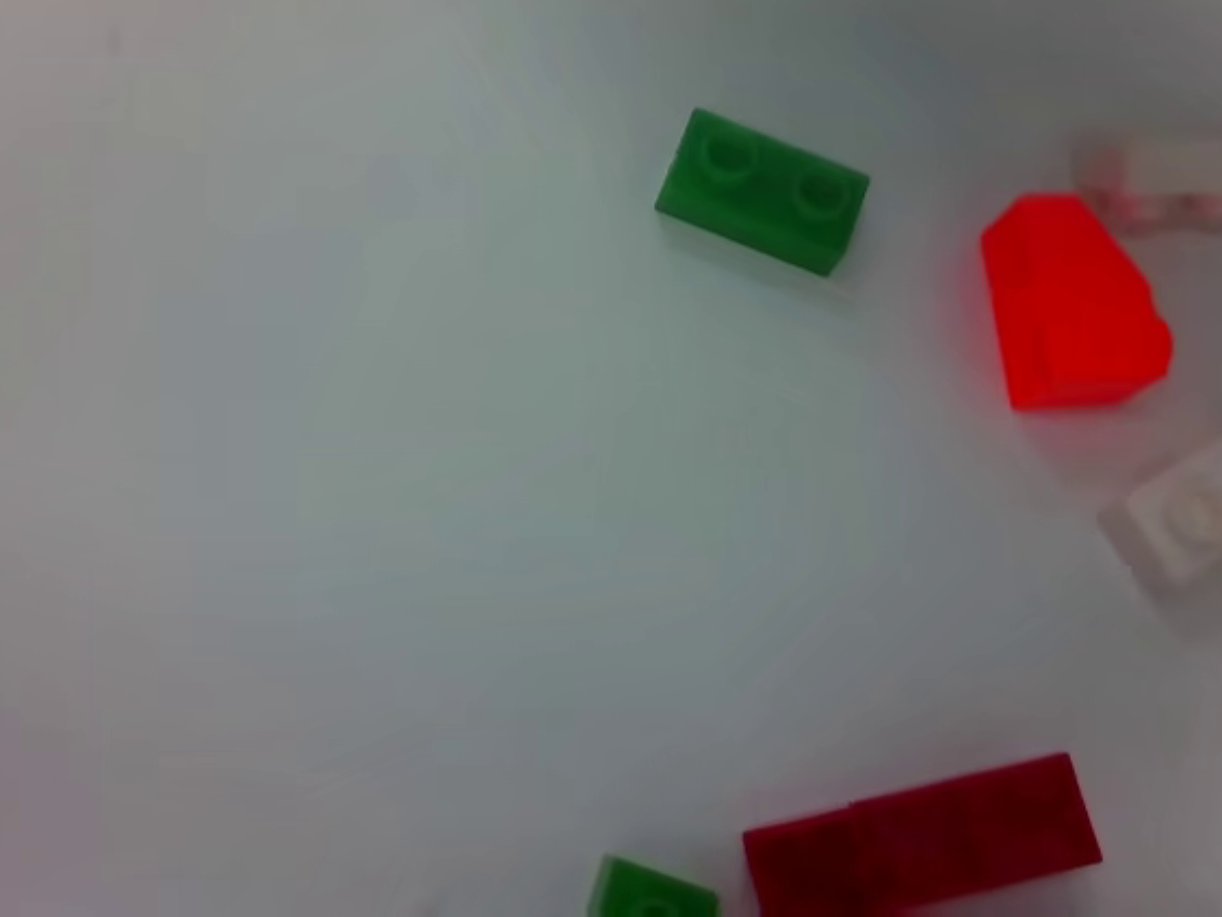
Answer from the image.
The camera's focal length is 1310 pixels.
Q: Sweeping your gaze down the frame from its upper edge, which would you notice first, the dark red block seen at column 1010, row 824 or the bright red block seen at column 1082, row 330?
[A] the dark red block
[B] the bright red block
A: B
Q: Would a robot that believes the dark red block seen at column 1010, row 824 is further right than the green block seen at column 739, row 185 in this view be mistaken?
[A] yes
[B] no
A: B
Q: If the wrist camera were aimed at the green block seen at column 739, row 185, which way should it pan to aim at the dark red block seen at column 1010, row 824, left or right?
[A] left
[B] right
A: B
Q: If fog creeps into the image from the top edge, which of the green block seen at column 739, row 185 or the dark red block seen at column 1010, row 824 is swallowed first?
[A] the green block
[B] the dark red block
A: A
